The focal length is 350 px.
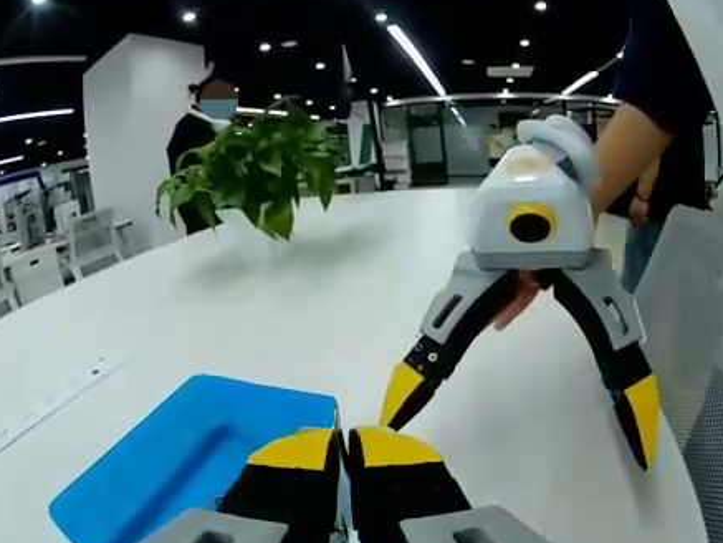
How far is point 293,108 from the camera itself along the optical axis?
696 millimetres

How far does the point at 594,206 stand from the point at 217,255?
2.729 feet

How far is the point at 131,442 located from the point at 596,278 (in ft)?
1.008

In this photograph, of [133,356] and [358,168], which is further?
[358,168]

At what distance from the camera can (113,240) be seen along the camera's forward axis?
7.667 ft

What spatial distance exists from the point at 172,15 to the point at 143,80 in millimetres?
803

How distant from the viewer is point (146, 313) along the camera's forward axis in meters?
0.507

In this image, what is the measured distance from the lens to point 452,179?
5593 mm

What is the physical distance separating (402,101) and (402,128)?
0.469 m

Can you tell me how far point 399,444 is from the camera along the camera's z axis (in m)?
0.094

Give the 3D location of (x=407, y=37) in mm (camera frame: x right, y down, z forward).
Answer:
(652, -3071, 3825)

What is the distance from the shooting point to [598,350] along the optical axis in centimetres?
16.1

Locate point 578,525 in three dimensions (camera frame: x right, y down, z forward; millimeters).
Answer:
(131, 148, 134)

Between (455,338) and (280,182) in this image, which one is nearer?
(455,338)

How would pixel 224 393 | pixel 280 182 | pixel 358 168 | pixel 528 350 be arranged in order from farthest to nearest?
pixel 358 168, pixel 280 182, pixel 528 350, pixel 224 393

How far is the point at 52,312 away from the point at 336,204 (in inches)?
48.28

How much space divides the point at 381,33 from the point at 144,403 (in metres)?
4.779

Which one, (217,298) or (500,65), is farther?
(500,65)

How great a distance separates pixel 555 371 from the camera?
285 millimetres

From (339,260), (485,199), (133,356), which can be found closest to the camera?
(485,199)

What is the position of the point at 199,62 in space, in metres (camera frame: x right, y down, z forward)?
(-1.754, -2.321, 3.044)

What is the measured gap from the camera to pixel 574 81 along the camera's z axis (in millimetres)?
4505

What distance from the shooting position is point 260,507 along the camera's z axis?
0.198 feet
